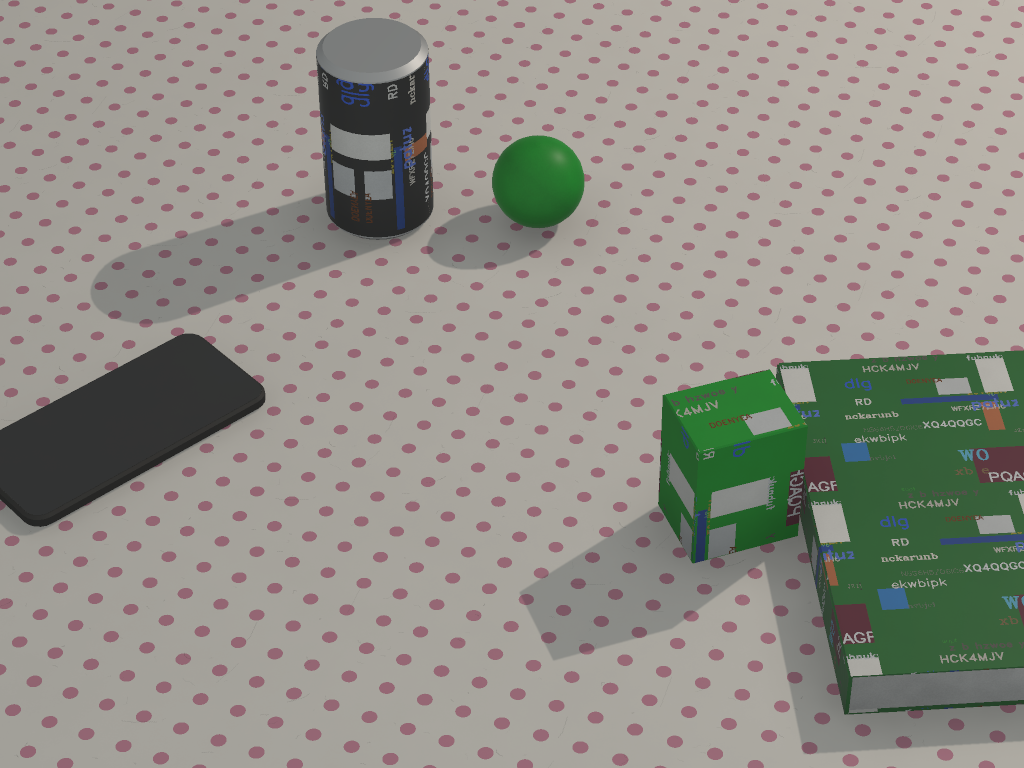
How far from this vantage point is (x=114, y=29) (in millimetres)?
1742

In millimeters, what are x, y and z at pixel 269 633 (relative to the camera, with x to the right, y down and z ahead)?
(-124, 128, 1317)

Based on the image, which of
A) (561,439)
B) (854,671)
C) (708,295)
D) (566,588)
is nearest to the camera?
(854,671)

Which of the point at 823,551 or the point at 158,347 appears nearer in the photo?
the point at 823,551

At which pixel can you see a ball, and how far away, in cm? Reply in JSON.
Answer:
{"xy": [538, 181], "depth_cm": 153.2}

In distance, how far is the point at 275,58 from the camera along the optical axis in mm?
1714

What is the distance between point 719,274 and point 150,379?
34.5cm

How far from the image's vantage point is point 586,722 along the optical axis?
50.00 inches

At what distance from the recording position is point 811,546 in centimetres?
134.7

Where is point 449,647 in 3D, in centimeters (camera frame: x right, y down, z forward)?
(-3.2, 13.4, 130.9)

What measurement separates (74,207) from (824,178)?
46.8 cm

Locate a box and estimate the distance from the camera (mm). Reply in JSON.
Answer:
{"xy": [731, 465], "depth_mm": 1314}

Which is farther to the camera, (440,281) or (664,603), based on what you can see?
(440,281)

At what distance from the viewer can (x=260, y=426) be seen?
1437 mm

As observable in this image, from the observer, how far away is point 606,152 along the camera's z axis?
5.351 feet

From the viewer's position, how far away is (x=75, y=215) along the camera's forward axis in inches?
62.40

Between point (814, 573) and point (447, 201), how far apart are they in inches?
15.13

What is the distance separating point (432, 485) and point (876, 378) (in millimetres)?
253

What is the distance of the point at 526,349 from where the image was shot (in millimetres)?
1486
